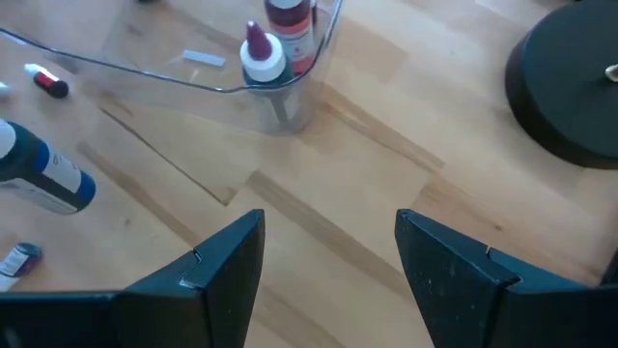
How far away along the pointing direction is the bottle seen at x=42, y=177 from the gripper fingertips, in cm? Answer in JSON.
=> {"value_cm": 8.7}
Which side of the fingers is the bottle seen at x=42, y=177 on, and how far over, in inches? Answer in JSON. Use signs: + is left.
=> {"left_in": 7.0}
